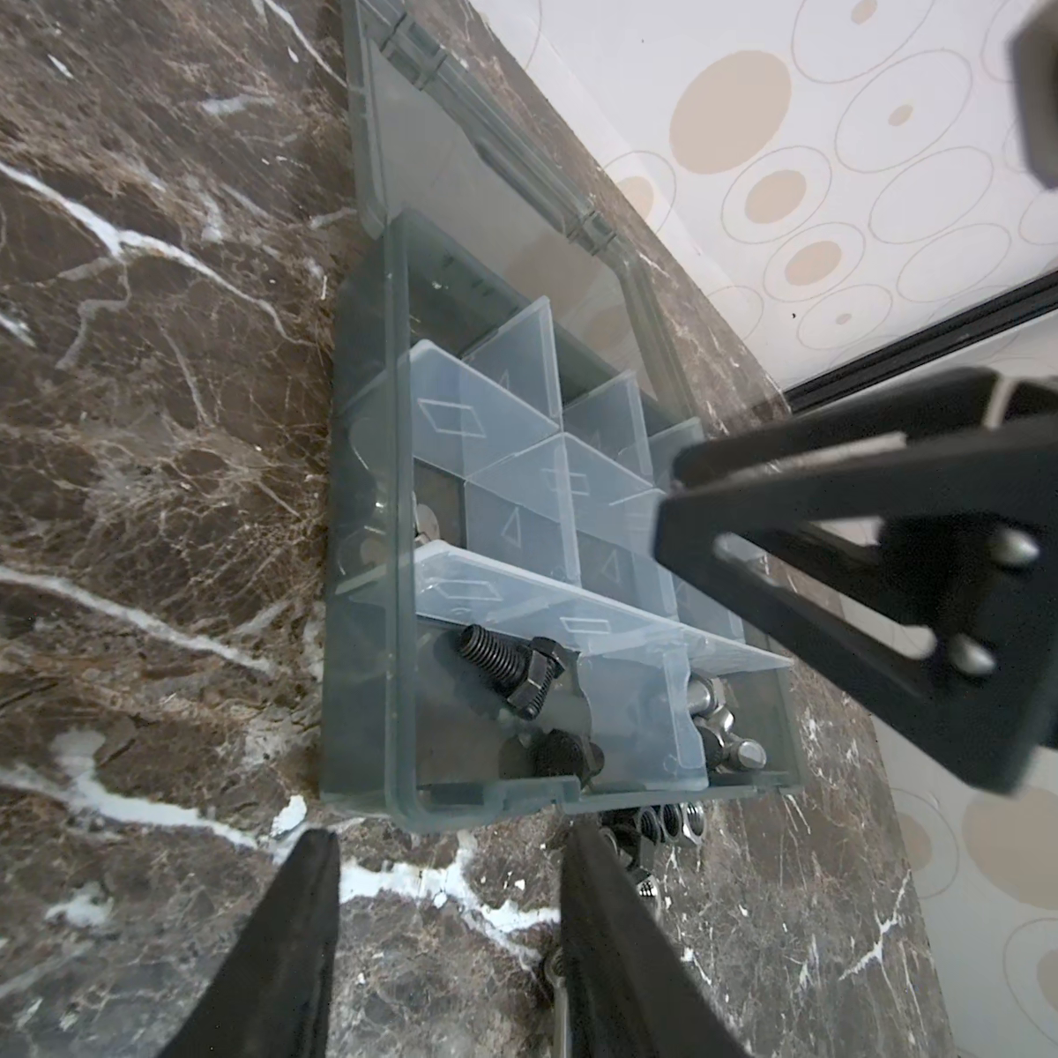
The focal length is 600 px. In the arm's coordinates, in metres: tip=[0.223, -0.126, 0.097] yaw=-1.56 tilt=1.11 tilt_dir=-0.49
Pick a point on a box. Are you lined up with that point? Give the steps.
Box: at (370, 639)
Spot straight below the gripper: (195, 857)
Offset right in the picture ≈ 0.026 m
Offset up in the picture ≈ 0.051 m
Picture right, in the arm's axes = (cos(yaw), sin(yaw)) = (cos(-1.56), sin(-1.56)) = (0.011, -1.000)
Picture up, in the arm's axes = (-sin(yaw), cos(yaw)) = (1.000, 0.011)
Move = offset right × picture right + offset up × picture up = 0.026 × (0.011, -1.000) + 0.051 × (1.000, 0.011) = (0.051, -0.025) m
Goal = tip + move = (0.223, -0.126) + (0.051, -0.025) = (0.274, -0.151) m
Length of the move = √(0.051² + (-0.025)²) = 0.057 m
Lined up (within 0.02 m)? 0.057 ≥ 0.02, so no
